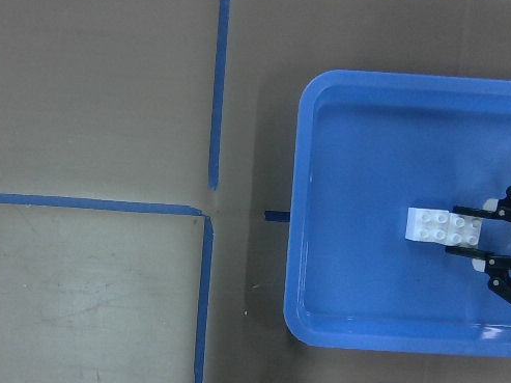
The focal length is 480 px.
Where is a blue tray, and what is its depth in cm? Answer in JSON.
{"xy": [356, 279], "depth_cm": 49.7}
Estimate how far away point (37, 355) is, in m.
0.507
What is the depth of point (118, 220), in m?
0.496
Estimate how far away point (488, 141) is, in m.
0.485
